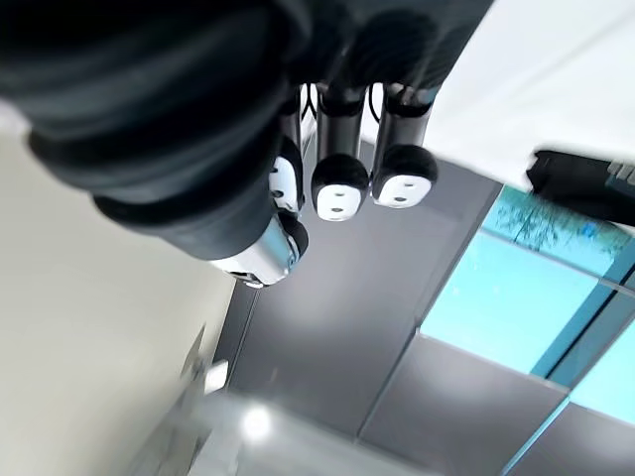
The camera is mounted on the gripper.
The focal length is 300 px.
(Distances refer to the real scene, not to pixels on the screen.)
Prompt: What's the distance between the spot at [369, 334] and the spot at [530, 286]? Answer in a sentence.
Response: The estimated distance from the spot at [530, 286] to the spot at [369, 334] is 3.3 feet.

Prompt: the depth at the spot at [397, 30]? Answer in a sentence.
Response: The camera depth at the spot at [397, 30] is 0.2 feet.

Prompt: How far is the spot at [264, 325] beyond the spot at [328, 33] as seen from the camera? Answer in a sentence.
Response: Subtracting the depth of the spot at [328, 33] from that of the spot at [264, 325] gives 6.1 feet.

